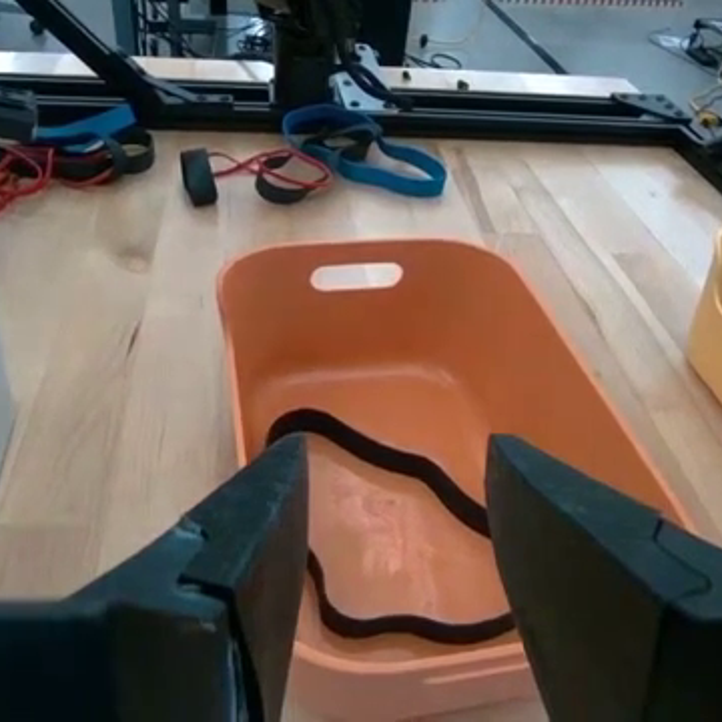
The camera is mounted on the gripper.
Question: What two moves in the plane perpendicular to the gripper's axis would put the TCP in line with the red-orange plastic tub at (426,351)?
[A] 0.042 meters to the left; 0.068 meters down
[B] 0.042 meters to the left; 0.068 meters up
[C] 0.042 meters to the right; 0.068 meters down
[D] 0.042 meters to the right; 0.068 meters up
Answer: [C]

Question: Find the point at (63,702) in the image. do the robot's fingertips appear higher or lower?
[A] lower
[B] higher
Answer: [B]

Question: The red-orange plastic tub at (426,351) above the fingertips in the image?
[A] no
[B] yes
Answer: [B]

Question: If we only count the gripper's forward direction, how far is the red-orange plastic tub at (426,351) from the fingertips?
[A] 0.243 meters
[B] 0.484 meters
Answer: [A]

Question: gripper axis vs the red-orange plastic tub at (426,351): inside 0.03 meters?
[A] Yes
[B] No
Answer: [B]

